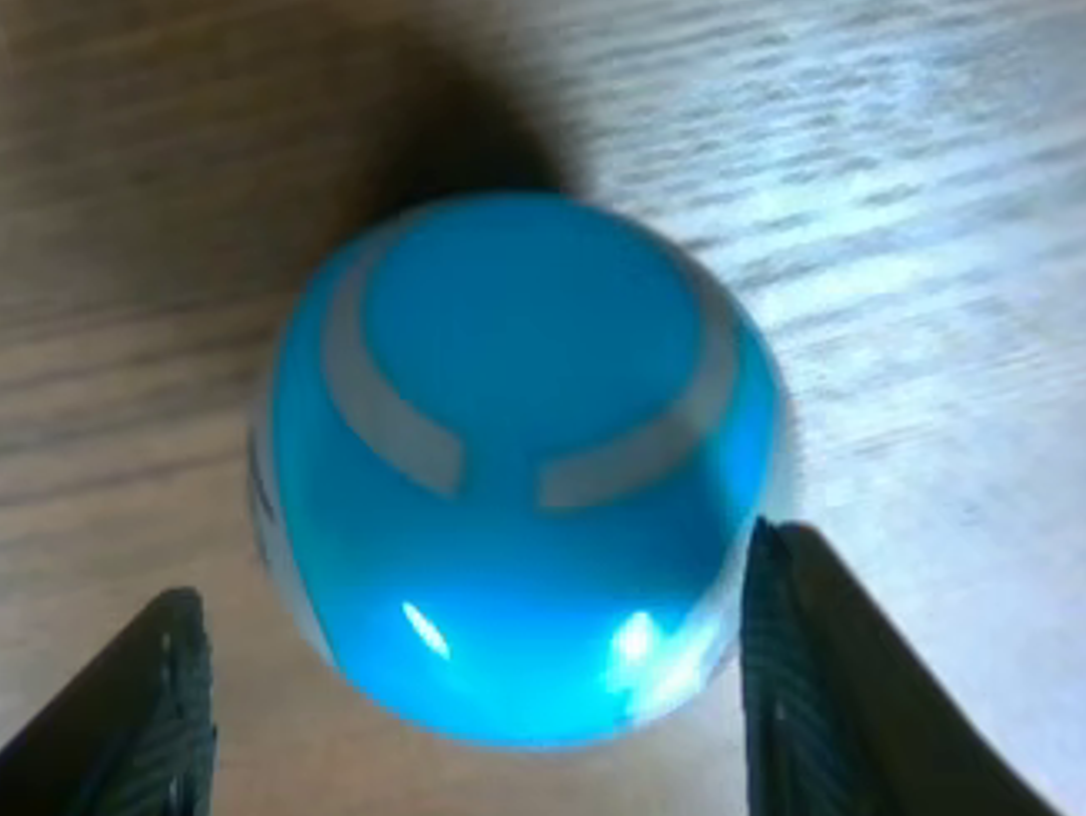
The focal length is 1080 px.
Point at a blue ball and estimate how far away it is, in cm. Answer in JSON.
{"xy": [514, 424], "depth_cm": 9.7}
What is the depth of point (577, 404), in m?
0.098
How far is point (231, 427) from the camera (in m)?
0.154
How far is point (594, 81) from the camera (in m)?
0.132
